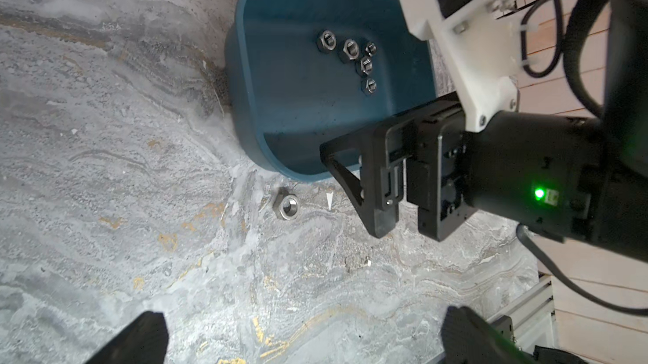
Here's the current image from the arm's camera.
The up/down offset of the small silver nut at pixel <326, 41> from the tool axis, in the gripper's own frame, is 4.1 cm up.
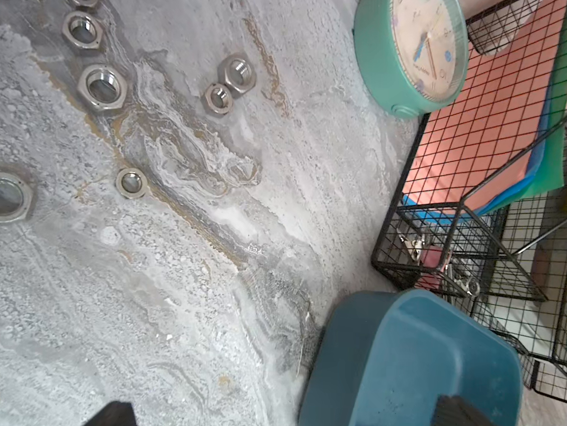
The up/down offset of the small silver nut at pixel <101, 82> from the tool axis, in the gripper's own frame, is 7.5 cm up.
